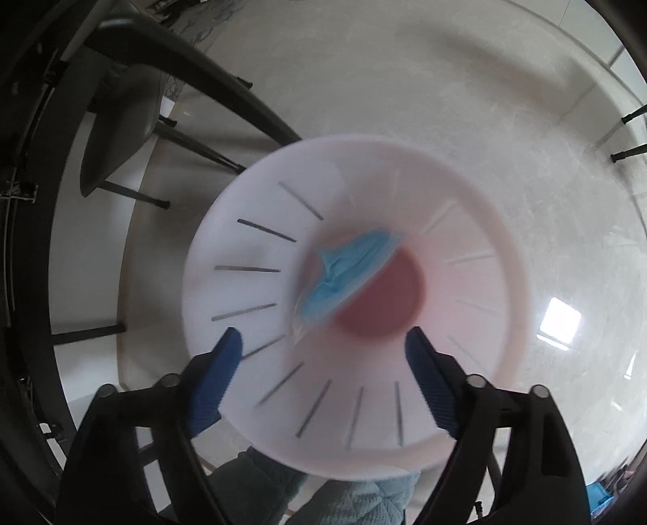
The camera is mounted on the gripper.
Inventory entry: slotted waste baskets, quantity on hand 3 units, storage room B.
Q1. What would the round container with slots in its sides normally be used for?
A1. Holding trash or other items

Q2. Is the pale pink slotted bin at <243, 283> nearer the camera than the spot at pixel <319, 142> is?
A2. Nope.

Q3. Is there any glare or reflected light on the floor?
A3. Yes, a bright patch of light reflects off the shiny floor on the right.

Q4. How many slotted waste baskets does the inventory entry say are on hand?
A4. 3 units

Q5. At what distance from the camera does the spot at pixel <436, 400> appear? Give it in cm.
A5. 7.7

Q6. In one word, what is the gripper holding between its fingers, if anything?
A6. Nothing

